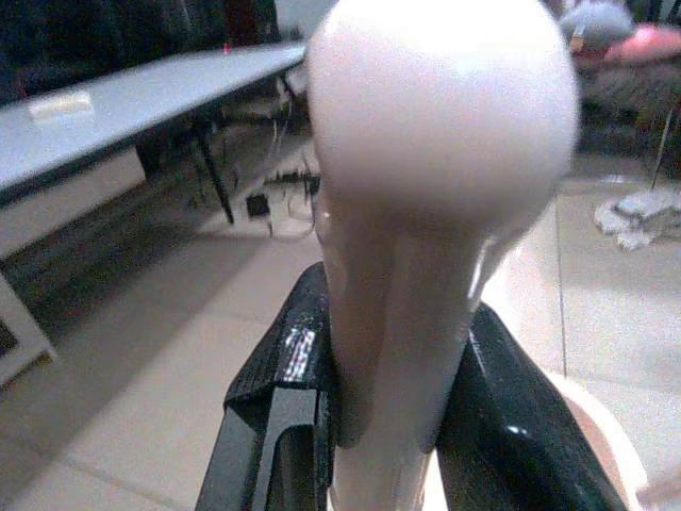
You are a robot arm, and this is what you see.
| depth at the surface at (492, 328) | 7.0 centimetres |
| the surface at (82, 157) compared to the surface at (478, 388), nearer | the surface at (478, 388) |
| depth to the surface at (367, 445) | 7.5 centimetres |
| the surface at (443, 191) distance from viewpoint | 5.6 centimetres |
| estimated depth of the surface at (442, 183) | 5.6 centimetres |
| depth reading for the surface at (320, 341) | 6.5 centimetres |
